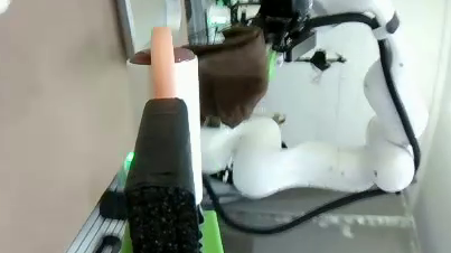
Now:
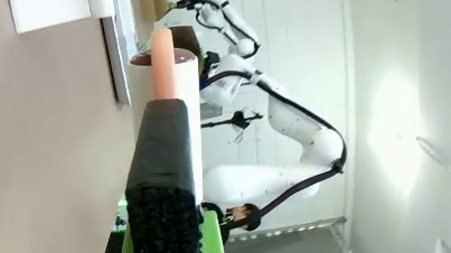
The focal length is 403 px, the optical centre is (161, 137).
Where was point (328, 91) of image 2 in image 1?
[422, 43]
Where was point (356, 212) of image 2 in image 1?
[427, 178]
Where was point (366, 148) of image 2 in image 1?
[449, 114]
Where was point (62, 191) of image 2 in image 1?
out of view
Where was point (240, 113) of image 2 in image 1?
[321, 54]
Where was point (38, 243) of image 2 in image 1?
out of view
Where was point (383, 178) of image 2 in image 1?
out of view
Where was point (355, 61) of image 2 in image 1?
out of view
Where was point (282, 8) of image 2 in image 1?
out of view
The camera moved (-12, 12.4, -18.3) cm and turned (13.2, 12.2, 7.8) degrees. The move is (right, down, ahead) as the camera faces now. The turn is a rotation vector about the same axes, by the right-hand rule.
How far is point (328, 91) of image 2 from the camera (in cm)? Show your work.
In image 1: (422, 43)
Lens distortion: too large to triangulate
Depth by eye ≈ 390.8 cm
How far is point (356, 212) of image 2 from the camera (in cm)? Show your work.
In image 1: (427, 178)
Lens distortion: too large to triangulate
Depth by eye ≈ 384.1 cm
